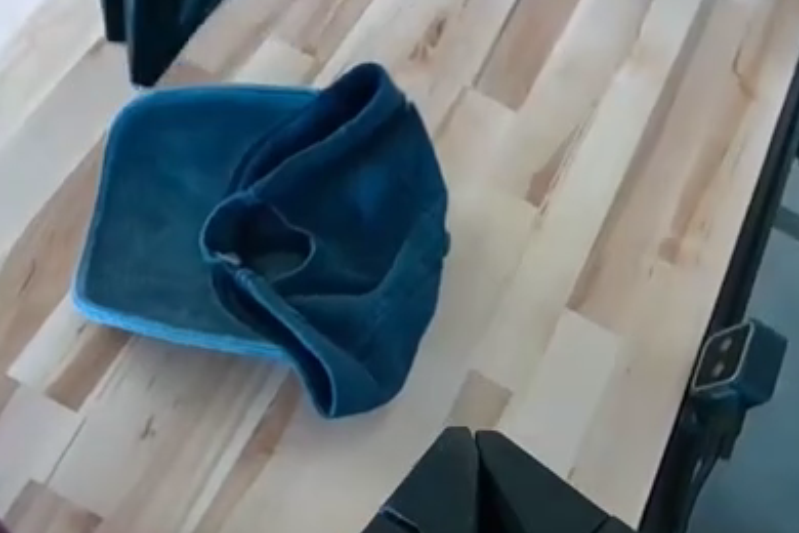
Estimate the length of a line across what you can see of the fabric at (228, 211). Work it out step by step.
Actual size ~ 20.4 cm
Edges: (101, 181), (440, 261)
Size in the image = sqrt((440 - 101)**2 + (261 - 181)**2) = 348 px
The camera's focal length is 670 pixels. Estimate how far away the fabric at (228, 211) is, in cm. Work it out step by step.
Depth = focal length * actual size / size in the image = 670 * 20.4 / 348 = 39.3 cm
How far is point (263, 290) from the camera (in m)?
0.357
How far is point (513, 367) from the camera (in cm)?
41.6
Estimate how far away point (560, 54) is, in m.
0.499
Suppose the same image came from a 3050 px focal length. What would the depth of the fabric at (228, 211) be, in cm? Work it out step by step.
Depth = focal length * actual size / size in the image = 3050 * 20.4 / 348 = 178.8 cm
